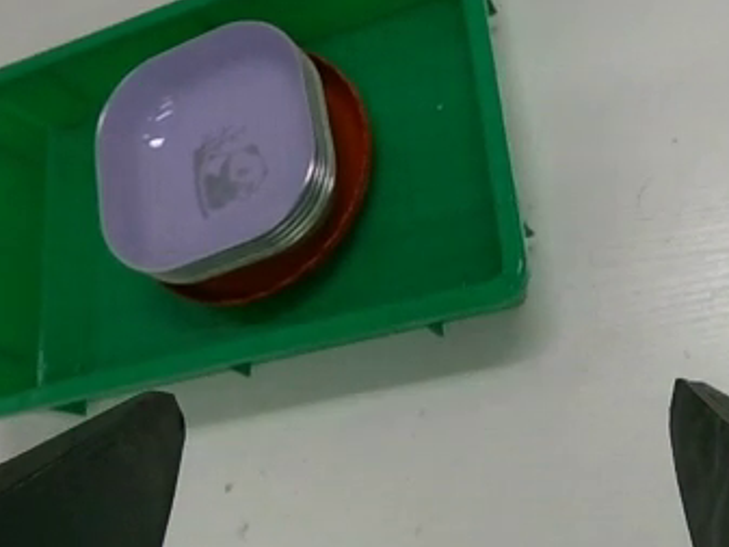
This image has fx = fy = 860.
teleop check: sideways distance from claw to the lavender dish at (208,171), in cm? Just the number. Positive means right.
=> -14.5
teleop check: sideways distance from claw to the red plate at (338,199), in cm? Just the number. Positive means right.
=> -6.0
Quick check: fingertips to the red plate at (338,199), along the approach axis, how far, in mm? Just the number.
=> 279
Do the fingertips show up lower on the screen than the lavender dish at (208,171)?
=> yes
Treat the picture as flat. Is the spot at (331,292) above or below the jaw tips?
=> above
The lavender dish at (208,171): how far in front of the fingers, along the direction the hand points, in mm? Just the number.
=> 317
